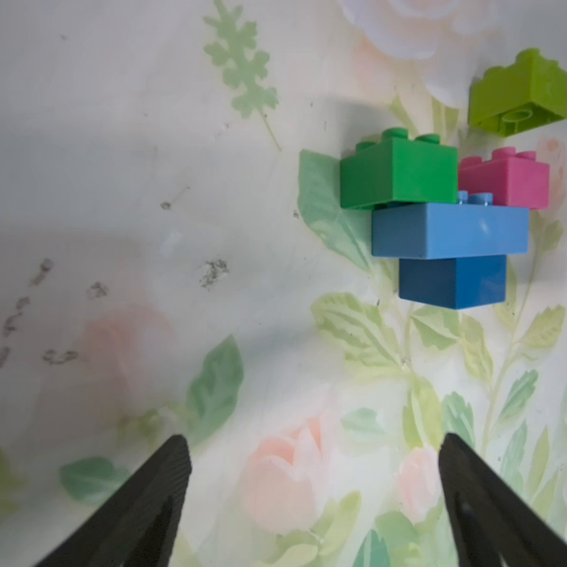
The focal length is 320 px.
Sorting the loose lime brick located at (518, 94) and the dark blue brick located at (453, 283) by pixel row counted from the top, largest first, which ends up first in the list: the dark blue brick located at (453, 283) or the loose lime brick located at (518, 94)?
the dark blue brick
If the loose lime brick located at (518, 94) got shoved away from the green brick located at (399, 176), would it move to the right from the camera's view?
yes
Cutting the photo along a vertical line between the loose lime brick located at (518, 94) and the green brick located at (399, 176), which half, right or left, would the loose lime brick located at (518, 94) end up in?
right
